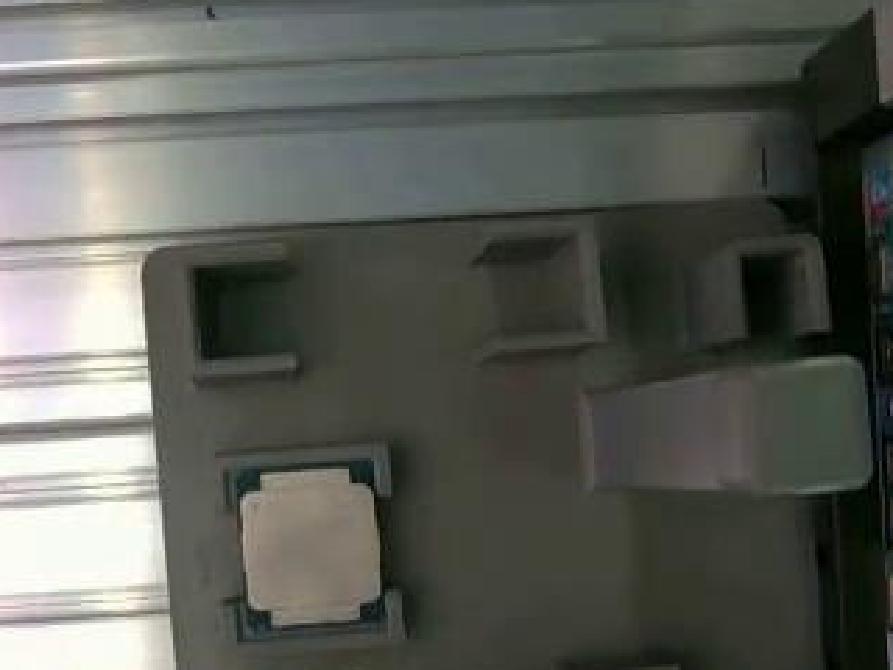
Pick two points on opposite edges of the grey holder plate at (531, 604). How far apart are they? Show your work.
True span ≈ 22.0 cm
Edge pixels: (165, 556), (817, 511)
Span in pixels = √((817 - 165)² + (556 - 511)²) = 654 px
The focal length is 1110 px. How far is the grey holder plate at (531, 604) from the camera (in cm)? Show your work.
Depth = focal length × true span / span in pixels = 1110 × 22.0 / 654 = 37.3 cm
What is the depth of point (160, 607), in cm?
37.1
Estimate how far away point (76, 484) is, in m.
0.372
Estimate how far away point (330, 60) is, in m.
0.374
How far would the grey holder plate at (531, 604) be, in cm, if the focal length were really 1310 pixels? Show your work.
Depth = focal length × true span / span in pixels = 1310 × 22.0 / 654 = 44.1 cm
